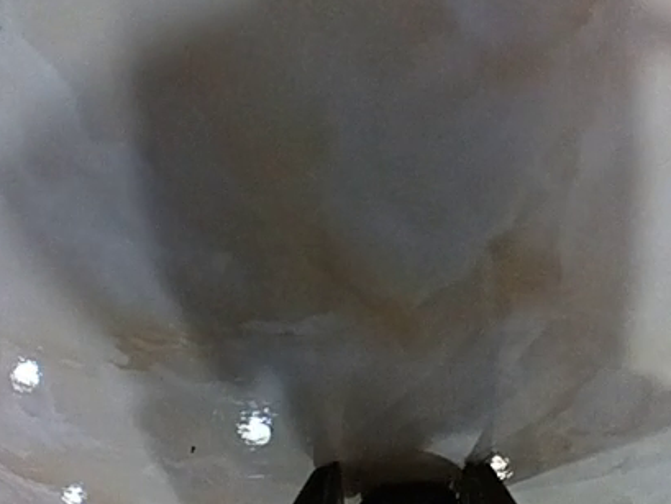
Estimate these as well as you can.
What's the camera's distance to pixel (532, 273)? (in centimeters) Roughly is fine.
7 cm or so.
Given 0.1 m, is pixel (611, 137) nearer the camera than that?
Yes
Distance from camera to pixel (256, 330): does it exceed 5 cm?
Yes
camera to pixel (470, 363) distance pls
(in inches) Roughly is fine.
It's about 3 in away.
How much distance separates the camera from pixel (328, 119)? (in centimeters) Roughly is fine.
Estimated at 6 cm.
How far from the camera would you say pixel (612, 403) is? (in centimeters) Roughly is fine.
Estimated at 8 cm.
